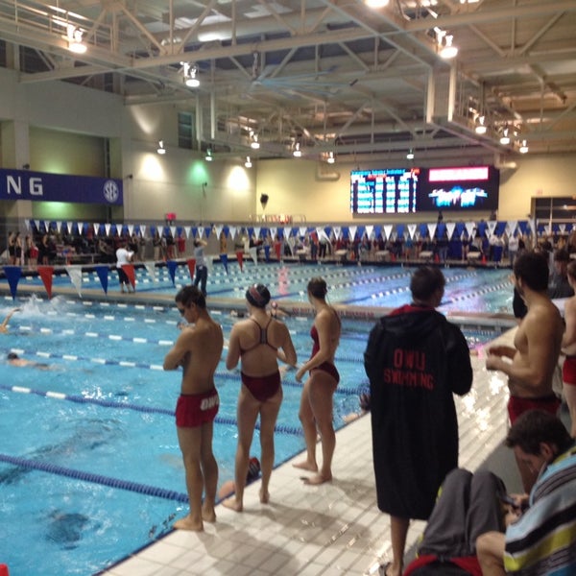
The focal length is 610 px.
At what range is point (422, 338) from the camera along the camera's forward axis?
267 cm

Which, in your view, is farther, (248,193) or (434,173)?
(248,193)

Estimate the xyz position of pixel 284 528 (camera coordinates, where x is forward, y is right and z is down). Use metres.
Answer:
(3.63, -0.02, 1.43)

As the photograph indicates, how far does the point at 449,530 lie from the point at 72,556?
2723mm

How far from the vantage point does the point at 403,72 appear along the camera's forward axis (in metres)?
15.1

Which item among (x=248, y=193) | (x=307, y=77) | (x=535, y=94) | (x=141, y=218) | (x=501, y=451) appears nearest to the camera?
(x=501, y=451)

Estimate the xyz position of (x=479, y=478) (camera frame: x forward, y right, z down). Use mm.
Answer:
(2281, 717, 713)

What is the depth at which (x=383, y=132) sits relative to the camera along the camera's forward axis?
26094mm

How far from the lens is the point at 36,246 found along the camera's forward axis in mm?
20750

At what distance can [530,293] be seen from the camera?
3084mm

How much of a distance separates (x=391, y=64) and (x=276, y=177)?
18.1m

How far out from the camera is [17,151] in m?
20.6

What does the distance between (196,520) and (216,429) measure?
2619mm

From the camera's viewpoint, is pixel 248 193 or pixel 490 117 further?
pixel 248 193

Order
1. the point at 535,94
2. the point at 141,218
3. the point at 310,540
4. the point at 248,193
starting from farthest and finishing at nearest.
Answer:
1. the point at 248,193
2. the point at 141,218
3. the point at 535,94
4. the point at 310,540

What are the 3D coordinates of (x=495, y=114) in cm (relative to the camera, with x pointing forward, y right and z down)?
(2225, 758, -632)

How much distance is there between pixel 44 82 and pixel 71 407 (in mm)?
17806

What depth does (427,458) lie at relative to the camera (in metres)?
2.72

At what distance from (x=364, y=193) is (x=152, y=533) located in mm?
26822

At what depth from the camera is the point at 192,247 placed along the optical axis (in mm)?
28688

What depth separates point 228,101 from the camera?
2378 centimetres

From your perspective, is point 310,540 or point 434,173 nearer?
point 310,540

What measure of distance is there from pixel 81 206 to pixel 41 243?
12.2ft
